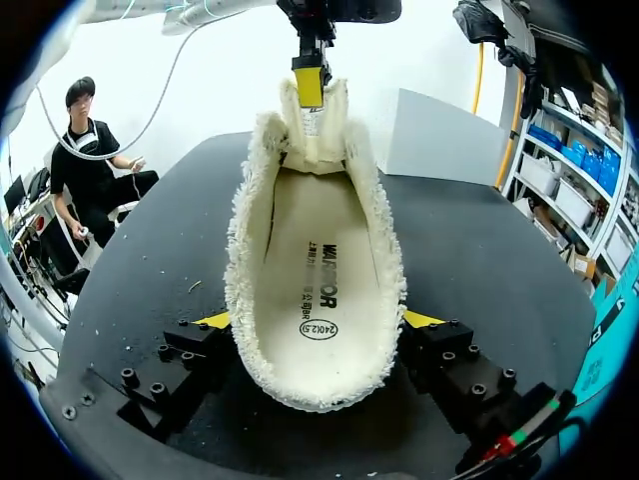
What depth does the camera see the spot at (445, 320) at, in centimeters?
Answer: 12.0
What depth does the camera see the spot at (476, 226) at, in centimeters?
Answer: 21.7
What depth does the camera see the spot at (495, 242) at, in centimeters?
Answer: 19.3
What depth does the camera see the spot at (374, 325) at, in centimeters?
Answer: 8.4
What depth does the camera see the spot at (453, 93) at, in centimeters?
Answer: 98.4
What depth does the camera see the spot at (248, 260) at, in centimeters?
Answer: 8.4
